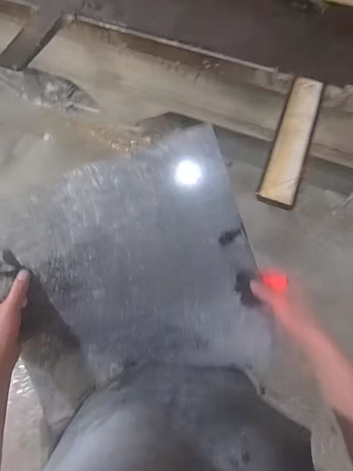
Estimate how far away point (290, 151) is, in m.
0.856
